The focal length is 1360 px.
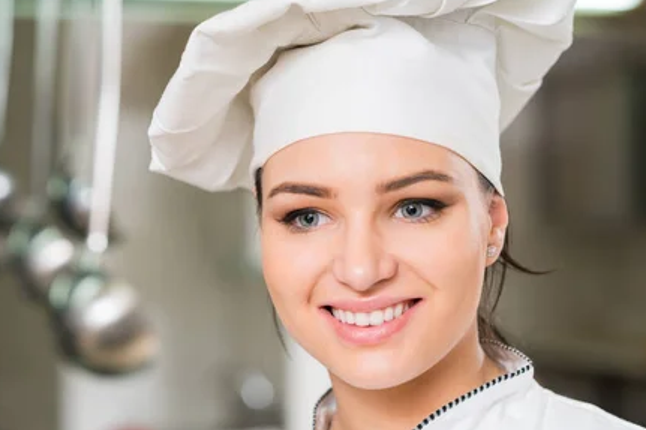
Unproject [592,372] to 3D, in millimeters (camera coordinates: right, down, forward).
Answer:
(943, 550, 4766)

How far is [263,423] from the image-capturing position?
3.77 m

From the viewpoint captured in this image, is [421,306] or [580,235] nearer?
[421,306]

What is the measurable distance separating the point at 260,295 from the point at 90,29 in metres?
1.91

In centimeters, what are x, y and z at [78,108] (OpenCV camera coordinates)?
(-59, -26, 326)

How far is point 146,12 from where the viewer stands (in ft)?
9.45

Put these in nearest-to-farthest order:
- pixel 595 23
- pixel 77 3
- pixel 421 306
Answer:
1. pixel 421 306
2. pixel 77 3
3. pixel 595 23

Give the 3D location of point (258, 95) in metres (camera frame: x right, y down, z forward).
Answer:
(-0.06, -0.11, 1.21)

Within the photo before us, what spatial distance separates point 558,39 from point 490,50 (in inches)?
2.3

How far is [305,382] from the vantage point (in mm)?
2638

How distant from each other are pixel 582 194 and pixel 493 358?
12.7ft

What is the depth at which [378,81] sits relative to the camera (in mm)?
1122

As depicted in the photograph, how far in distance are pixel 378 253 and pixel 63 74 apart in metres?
2.80

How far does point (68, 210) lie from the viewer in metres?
2.03

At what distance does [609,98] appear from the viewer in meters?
4.82

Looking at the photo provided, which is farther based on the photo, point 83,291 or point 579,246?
point 579,246

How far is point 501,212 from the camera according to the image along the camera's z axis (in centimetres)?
118

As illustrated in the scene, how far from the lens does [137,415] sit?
3634mm

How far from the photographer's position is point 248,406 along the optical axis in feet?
12.5

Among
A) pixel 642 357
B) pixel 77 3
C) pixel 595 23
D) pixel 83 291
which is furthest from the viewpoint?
pixel 642 357

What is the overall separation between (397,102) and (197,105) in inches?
7.3

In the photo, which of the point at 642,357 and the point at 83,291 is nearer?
the point at 83,291

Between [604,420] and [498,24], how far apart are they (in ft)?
1.16
